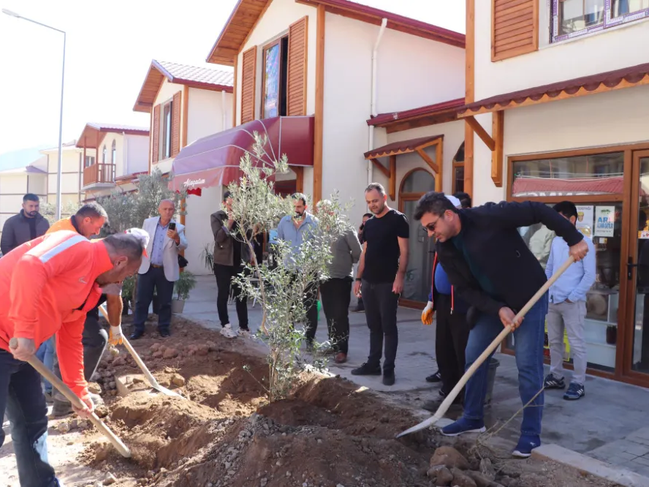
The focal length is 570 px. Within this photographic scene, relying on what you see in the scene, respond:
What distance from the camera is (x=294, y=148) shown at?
35.4ft

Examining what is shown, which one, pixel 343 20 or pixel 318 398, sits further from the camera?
pixel 343 20

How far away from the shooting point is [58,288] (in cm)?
296

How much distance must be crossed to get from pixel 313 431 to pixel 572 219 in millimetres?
3152

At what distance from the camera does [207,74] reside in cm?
1818

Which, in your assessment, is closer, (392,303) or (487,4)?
(392,303)

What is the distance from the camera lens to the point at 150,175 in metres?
10.5

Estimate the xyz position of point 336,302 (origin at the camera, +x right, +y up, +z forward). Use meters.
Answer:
(0.14, -0.68, 6.51)

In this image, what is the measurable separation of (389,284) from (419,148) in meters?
4.63

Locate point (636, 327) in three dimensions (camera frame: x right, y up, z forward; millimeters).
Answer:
(3179, -853, 5728)

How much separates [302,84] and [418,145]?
2992 millimetres

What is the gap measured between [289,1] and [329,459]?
10.7 m

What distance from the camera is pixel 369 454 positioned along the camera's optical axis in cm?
344

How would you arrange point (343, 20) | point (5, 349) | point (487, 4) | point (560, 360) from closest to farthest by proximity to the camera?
point (5, 349)
point (560, 360)
point (487, 4)
point (343, 20)

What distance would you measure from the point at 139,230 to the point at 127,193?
7308mm

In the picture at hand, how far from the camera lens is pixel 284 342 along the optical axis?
4.51 meters

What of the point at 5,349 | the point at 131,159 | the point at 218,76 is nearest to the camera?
the point at 5,349

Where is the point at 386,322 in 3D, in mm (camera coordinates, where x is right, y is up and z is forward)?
(629, -798, 5700)

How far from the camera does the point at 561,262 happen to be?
17.7ft

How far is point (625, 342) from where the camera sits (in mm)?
5765

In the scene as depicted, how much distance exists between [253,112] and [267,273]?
931 cm

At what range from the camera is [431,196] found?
3937 millimetres

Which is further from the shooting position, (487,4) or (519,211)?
(487,4)
